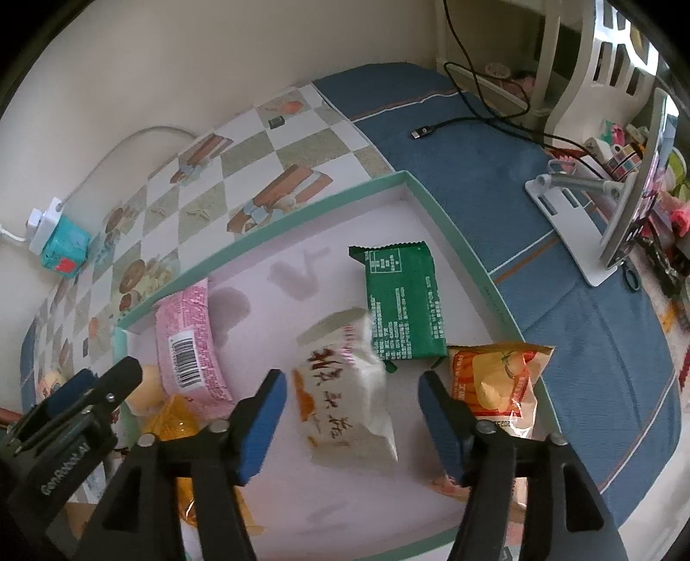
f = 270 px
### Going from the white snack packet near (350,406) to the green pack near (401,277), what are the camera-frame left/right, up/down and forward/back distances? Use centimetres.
right by 2.9, up by 6.7, forward by 2.2

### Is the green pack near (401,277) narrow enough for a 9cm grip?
Yes

